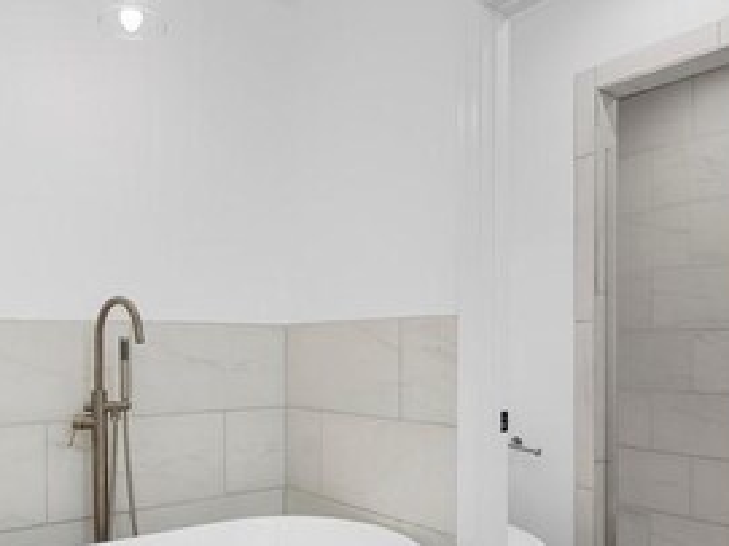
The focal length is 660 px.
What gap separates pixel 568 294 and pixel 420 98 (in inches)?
41.6

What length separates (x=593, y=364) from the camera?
8.49 ft

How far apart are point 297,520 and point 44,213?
1234 mm

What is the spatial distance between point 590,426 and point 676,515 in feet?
3.58

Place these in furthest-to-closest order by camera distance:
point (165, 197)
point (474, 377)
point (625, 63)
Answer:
point (625, 63), point (165, 197), point (474, 377)

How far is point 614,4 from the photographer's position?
2706mm

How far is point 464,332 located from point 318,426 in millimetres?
724

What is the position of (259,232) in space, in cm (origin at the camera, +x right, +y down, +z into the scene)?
(-41, -14, 248)

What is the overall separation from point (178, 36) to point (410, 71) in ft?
2.68

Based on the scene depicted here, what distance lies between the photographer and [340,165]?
2.36m

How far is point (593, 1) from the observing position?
2763 mm

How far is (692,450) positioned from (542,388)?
989 mm

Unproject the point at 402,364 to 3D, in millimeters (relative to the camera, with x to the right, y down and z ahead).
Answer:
(100, 292, 2037)

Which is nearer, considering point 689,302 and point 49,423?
point 49,423

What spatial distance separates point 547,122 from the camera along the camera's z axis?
2.85 meters

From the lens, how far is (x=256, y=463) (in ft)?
7.72

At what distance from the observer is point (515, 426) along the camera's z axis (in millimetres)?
2848

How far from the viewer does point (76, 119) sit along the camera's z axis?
206 cm

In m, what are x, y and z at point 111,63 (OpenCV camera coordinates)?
(-0.83, -0.66, 2.16)

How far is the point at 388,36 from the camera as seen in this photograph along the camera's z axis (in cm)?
225

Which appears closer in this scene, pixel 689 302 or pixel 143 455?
pixel 143 455

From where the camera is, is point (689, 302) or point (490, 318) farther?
point (689, 302)

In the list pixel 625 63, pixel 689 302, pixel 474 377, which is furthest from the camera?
pixel 689 302
